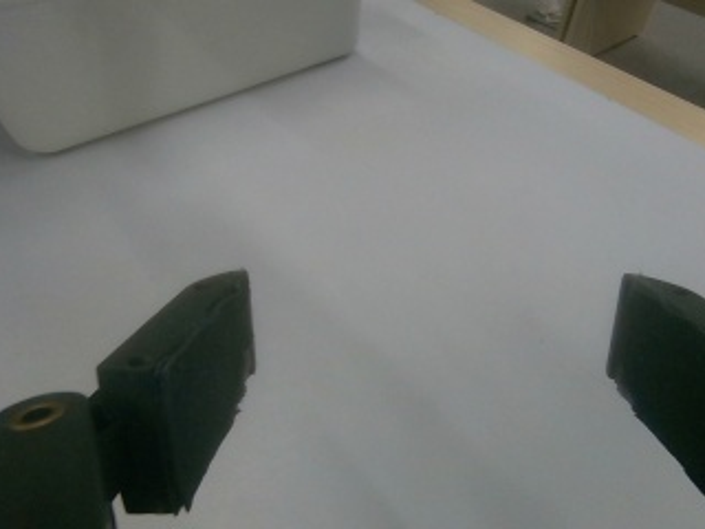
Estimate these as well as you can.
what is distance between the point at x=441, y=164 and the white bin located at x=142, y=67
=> 202mm
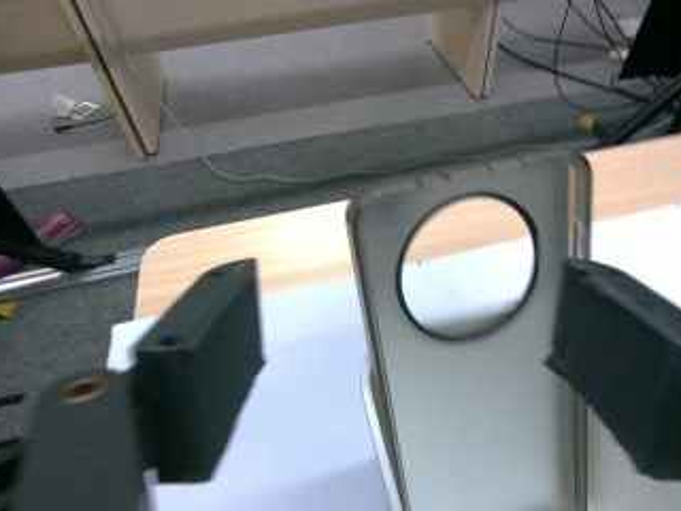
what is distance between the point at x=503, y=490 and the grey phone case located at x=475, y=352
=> 65mm
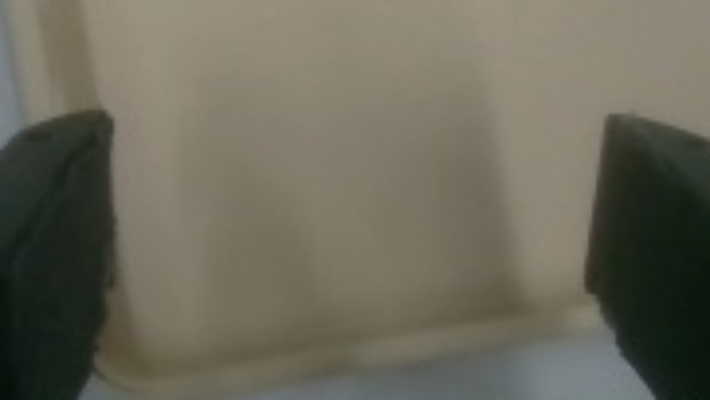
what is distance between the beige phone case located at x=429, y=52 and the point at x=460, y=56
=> 5mm
